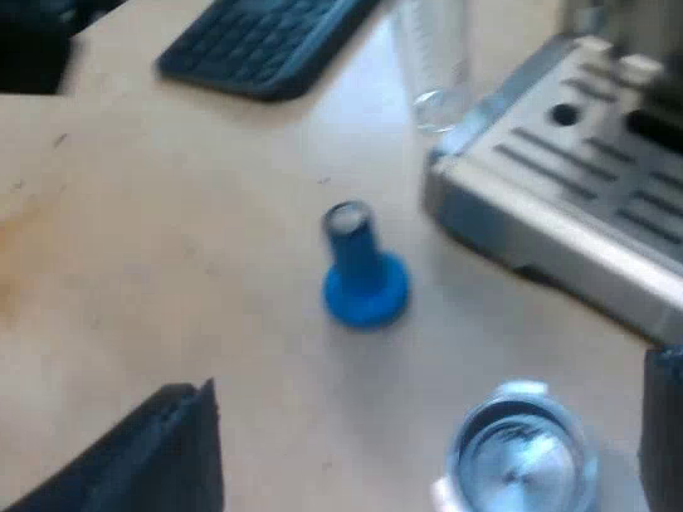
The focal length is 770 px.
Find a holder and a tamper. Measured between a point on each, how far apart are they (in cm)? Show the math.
Holder: pixel (518, 467), depth: about 32.9 cm
Tamper: pixel (362, 266), depth: about 40.5 cm
Difference in the image plane: about 11.0 cm
Depth difference = 40.5 - 32.9 = 7.6 cm
Straight-line distance = sqrt(difference in the image plane^2 + depth difference^2) = sqrt(11.0^2 + 7.6^2) = 13.4 cm
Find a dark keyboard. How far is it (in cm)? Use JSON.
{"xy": [278, 8], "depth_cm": 60.5}
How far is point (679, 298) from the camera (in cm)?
35.8
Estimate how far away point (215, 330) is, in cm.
44.9
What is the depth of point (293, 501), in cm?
38.1
